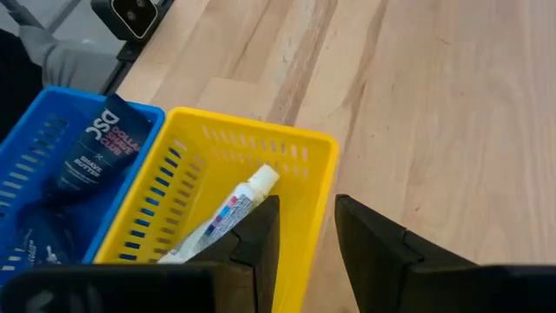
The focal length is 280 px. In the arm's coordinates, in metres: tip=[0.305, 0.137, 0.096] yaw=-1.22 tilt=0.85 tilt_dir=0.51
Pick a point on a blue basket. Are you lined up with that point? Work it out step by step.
Blue basket: at (62, 109)
Going straight down, the gripper lands at: (313, 228)
Error right in the image ~ -0.190 m
Error up in the image ~ 0.100 m
Image right, in the arm's axes = (cos(yaw), sin(yaw)) = (cos(-1.22), sin(-1.22)) = (0.344, -0.939)
Image up, in the arm's axes = (-sin(yaw), cos(yaw)) = (0.939, 0.344)
Move = error right * image right + error up * image up = -0.190 * (0.344, -0.939) + 0.100 * (0.939, 0.344) = (0.029, 0.213) m
Goal = tip + move = (0.305, 0.137) + (0.029, 0.213) = (0.334, 0.350) m
Length of the move = sqrt(0.029**2 + 0.213**2) = 0.215 m
Lined up (within 0.02 m)? 0.215 >= 0.02, so no
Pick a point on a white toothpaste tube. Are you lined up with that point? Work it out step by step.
White toothpaste tube: at (249, 194)
Going straight down, the gripper lands at: (313, 228)
Error right in the image ~ -0.043 m
Error up in the image ~ 0.032 m
Image right, in the arm's axes = (cos(yaw), sin(yaw)) = (cos(-1.22), sin(-1.22)) = (0.344, -0.939)
Image up, in the arm's axes = (-sin(yaw), cos(yaw)) = (0.939, 0.344)
Move = error right * image right + error up * image up = -0.043 * (0.344, -0.939) + 0.032 * (0.939, 0.344) = (0.015, 0.051) m
Goal = tip + move = (0.305, 0.137) + (0.015, 0.051) = (0.320, 0.188) m
Length of the move = sqrt(0.015**2 + 0.051**2) = 0.053 m
Lined up (within 0.02 m)? 0.053 >= 0.02, so no
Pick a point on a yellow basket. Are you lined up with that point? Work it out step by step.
Yellow basket: at (213, 147)
Going straight down, the gripper lands at: (313, 228)
Error right in the image ~ -0.072 m
Error up in the image ~ 0.070 m
Image right, in the arm's axes = (cos(yaw), sin(yaw)) = (cos(-1.22), sin(-1.22)) = (0.344, -0.939)
Image up, in the arm's axes = (-sin(yaw), cos(yaw)) = (0.939, 0.344)
Move = error right * image right + error up * image up = -0.072 * (0.344, -0.939) + 0.070 * (0.939, 0.344) = (0.041, 0.092) m
Goal = tip + move = (0.305, 0.137) + (0.041, 0.092) = (0.346, 0.229) m
Length of the move = sqrt(0.041**2 + 0.092**2) = 0.101 m
Lined up (within 0.02 m)? 0.101 >= 0.02, so no
